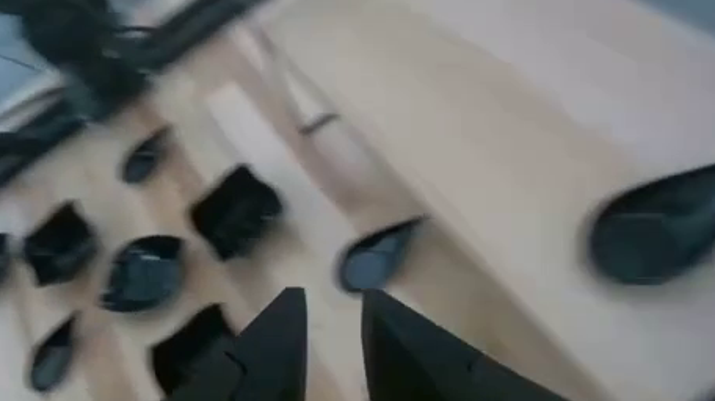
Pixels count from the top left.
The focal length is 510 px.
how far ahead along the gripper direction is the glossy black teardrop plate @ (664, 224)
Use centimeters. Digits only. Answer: 13.4
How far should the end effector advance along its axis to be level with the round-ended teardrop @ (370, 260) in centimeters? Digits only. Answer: 32.6
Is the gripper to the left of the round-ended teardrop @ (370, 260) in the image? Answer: Yep
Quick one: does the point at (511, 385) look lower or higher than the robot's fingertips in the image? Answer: Lower
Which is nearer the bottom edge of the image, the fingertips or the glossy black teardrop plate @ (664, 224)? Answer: The fingertips
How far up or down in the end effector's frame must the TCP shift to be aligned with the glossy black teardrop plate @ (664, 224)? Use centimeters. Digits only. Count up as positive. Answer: -3.2
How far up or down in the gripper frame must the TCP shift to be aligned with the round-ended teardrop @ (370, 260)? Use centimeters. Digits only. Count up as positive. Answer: -14.1
